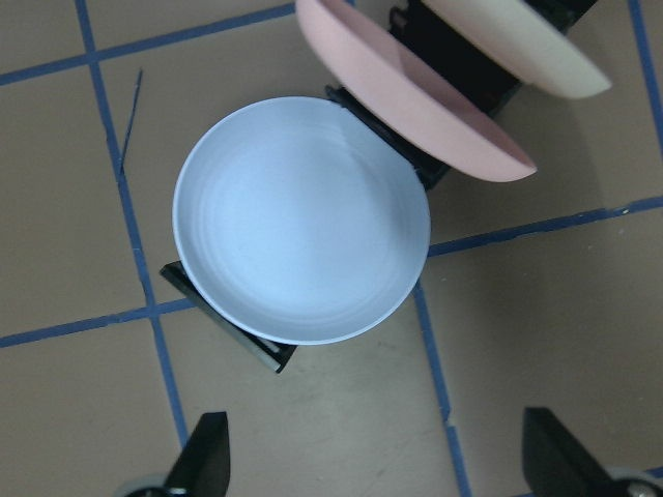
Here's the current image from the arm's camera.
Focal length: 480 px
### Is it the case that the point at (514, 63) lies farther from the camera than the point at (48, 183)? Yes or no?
no

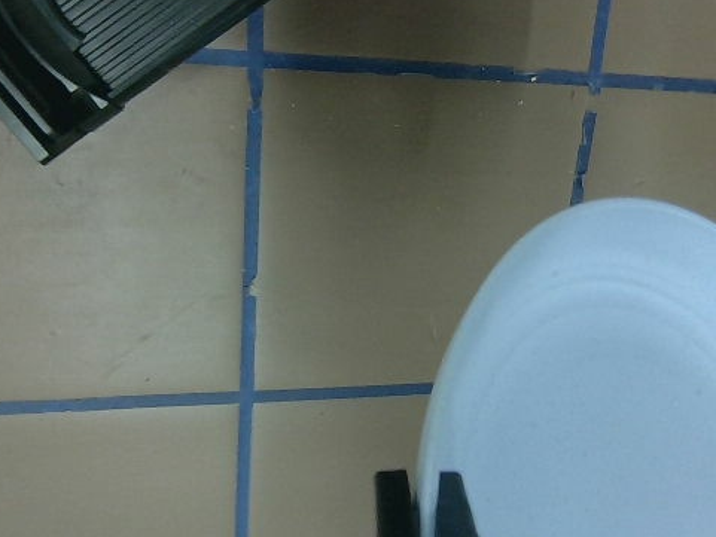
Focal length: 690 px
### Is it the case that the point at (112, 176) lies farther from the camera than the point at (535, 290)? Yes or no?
yes

